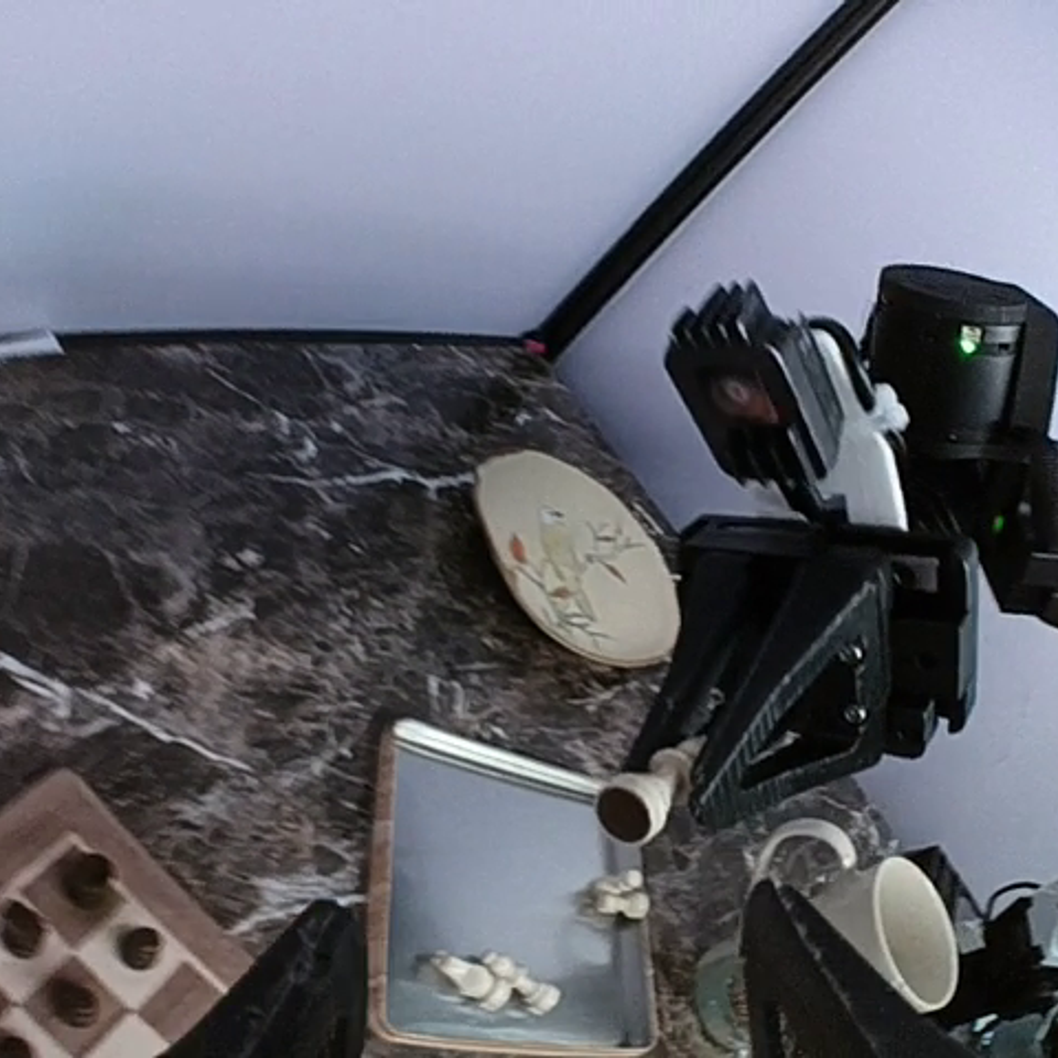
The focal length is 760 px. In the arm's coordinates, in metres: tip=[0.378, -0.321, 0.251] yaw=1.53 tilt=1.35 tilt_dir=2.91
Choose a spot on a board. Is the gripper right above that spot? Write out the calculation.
Board: at (56, 858)
Spot straight below the gripper: (152, 1052)
Error right in the picture ≈ -0.058 m
Error up in the picture ≈ 0.056 m
Picture right, in the arm's axes = (cos(yaw), sin(yaw)) = (cos(1.53), sin(1.53)) = (0.041, 0.999)
Picture up, in the arm's axes = (-sin(yaw), cos(yaw)) = (-0.999, 0.041)
Move = error right × picture right + error up × picture up = -0.058 × (0.041, 0.999) + 0.056 × (-0.999, 0.041) = (-0.058, -0.056) m
New position = tip + move = (0.378, -0.321) + (-0.058, -0.056) = (0.320, -0.377) m
Length of the move = √((-0.058)² + (-0.056)²) = 0.081 m
Lined up (within 0.02 m)? 0.081 ≥ 0.02, so no
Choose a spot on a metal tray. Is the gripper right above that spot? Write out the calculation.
Metal tray: at (492, 847)
Spot straight below the gripper: (152, 1052)
Error right in the picture ≈ 0.151 m
Error up in the picture ≈ 0.147 m
Picture right, in the arm's axes = (cos(yaw), sin(yaw)) = (cos(1.53), sin(1.53)) = (0.041, 0.999)
Picture up, in the arm's axes = (-sin(yaw), cos(yaw)) = (-0.999, 0.041)
Move = error right × picture right + error up × picture up = 0.151 × (0.041, 0.999) + 0.147 × (-0.999, 0.041) = (-0.141, 0.157) m
New position = tip + move = (0.378, -0.321) + (-0.141, 0.157) = (0.237, -0.164) m
Length of the move = √((-0.141)² + 0.157²) = 0.211 m
Lined up (within 0.02 m)? 0.211 ≥ 0.02, so no
